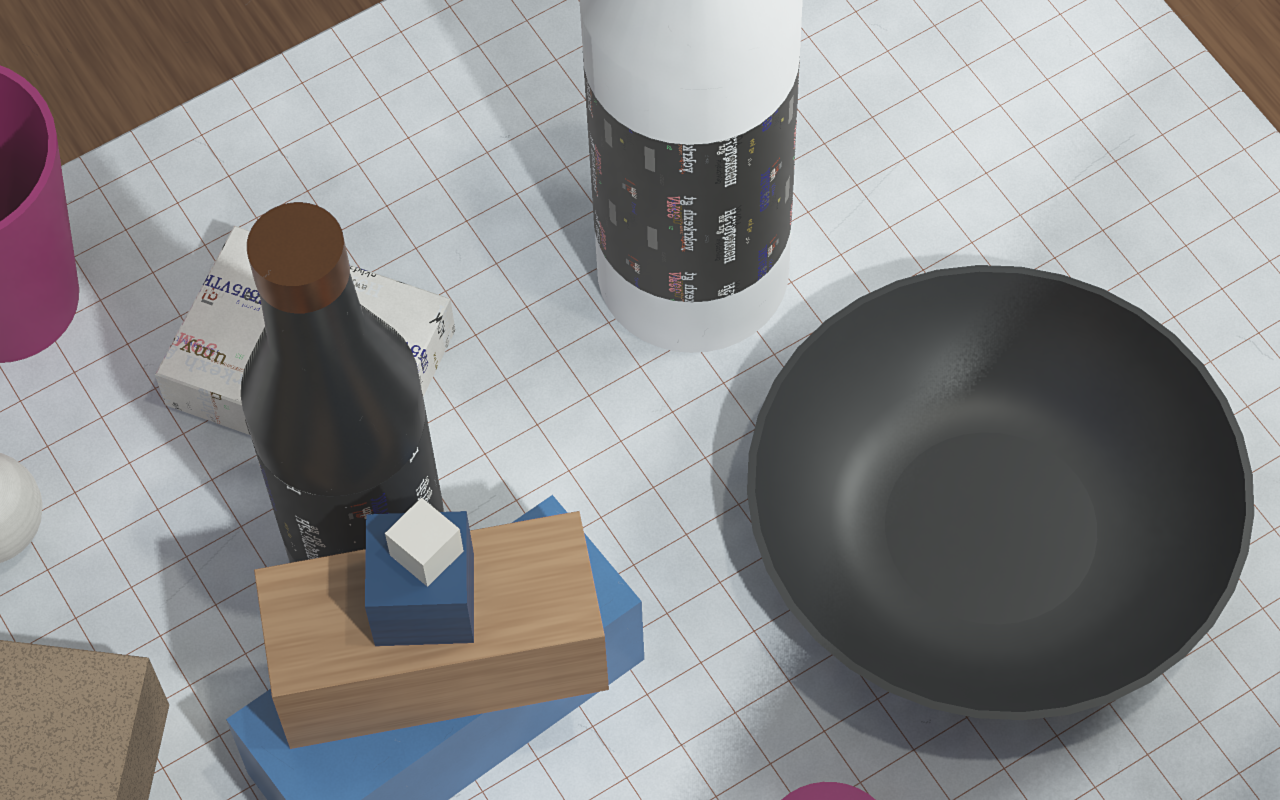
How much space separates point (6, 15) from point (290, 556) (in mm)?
1201

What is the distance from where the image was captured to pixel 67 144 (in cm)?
210.6

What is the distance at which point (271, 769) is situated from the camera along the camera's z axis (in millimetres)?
1004

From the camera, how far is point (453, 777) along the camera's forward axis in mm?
1040

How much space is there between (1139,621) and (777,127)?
8.88 inches

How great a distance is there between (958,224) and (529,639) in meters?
0.292

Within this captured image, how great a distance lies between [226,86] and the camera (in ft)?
3.936

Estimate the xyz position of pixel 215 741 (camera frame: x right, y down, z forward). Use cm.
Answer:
(-15.5, 12.5, 106.6)

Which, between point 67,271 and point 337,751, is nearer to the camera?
point 337,751

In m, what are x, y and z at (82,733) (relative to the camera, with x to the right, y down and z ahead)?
(-0.195, 0.116, 1.019)

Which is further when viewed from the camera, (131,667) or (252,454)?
(252,454)

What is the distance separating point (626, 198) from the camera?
105.2 cm

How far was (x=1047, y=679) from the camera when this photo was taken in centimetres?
105.4

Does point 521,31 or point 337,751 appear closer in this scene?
point 337,751

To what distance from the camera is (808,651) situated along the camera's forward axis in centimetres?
107.8

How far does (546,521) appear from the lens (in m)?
0.992

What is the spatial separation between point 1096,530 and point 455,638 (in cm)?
26.6
